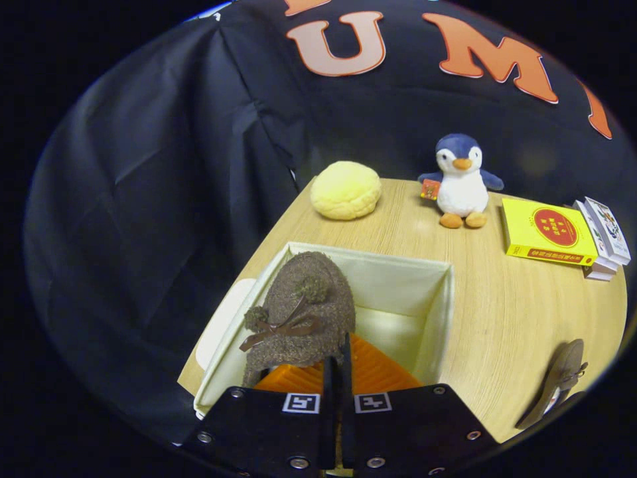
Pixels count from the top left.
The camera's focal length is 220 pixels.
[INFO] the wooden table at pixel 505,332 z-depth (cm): 23
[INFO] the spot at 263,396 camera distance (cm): 6
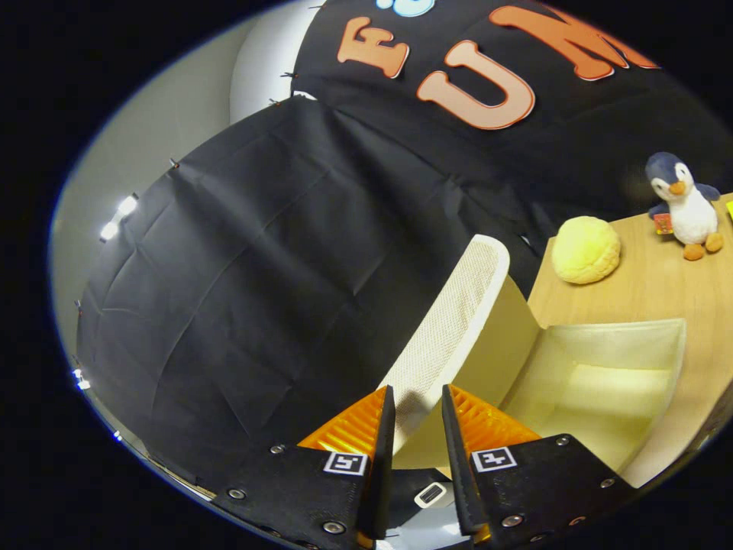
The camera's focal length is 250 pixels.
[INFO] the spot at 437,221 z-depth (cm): 86
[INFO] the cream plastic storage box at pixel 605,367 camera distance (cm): 22
